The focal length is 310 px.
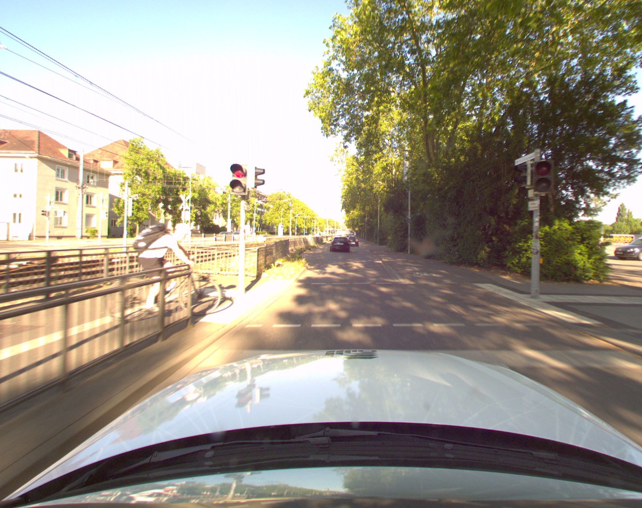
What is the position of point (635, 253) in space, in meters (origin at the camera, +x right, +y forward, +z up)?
(22.06, 20.30, 0.00)

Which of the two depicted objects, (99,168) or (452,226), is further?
(99,168)

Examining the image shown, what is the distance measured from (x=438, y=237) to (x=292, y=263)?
7.60 meters

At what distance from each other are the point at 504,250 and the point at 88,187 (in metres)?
54.3

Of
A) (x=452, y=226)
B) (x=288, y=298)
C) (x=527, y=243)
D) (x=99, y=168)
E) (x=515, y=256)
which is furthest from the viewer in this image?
(x=99, y=168)

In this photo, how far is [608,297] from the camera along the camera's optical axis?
7259mm

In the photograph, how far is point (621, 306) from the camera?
20.6 feet

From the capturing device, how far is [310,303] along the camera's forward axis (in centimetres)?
716

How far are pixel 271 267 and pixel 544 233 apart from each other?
10418 mm

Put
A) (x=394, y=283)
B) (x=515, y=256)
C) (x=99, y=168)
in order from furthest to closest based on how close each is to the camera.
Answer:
1. (x=99, y=168)
2. (x=515, y=256)
3. (x=394, y=283)

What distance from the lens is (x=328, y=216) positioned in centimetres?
7164

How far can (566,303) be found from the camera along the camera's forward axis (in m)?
6.50

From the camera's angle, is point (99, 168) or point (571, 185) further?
point (99, 168)

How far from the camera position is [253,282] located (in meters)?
10.0

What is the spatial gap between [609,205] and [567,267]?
2733mm

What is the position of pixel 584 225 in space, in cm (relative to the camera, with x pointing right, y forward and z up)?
(925, 1024, 97)

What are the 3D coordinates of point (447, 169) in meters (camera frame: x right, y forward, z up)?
(5.98, 14.06, 3.87)

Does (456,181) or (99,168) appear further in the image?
(99,168)

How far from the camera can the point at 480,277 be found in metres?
10.4

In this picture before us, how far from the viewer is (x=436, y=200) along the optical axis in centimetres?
1661

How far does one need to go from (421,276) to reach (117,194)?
175ft

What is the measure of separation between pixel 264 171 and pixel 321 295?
3.43m

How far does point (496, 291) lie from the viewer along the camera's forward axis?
8087 millimetres
